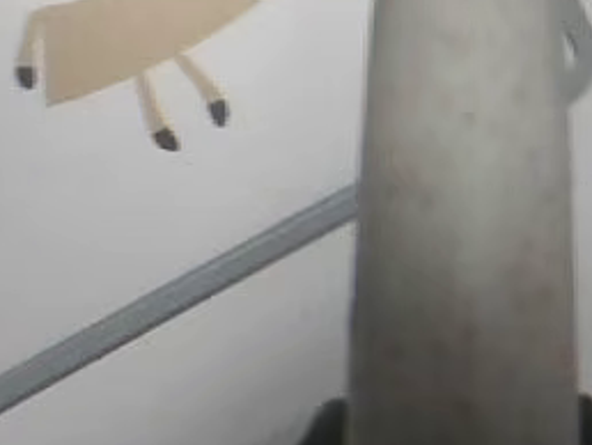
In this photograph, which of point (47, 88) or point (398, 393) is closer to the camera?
point (398, 393)

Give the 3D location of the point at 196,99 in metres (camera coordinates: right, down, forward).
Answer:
(-0.026, -0.033, 0.312)

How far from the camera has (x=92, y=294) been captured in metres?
0.319

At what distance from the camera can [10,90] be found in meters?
0.313

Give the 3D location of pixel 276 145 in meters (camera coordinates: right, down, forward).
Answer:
(-0.005, -0.021, 0.312)

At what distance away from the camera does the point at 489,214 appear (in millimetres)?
87

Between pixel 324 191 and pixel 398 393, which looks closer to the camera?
pixel 398 393

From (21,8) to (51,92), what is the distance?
0.074 feet

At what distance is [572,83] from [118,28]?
12.4 centimetres

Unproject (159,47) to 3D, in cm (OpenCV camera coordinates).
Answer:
(-3.5, -4.6, 31.0)

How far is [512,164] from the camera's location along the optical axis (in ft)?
0.288

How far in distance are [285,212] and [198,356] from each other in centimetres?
4.9

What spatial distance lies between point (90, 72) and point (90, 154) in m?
0.022

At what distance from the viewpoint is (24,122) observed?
314mm

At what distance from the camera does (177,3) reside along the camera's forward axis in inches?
12.16

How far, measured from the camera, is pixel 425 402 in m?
0.087

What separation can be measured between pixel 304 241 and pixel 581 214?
0.262 ft

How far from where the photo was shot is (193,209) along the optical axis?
1.034 ft

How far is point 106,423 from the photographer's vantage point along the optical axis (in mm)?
328
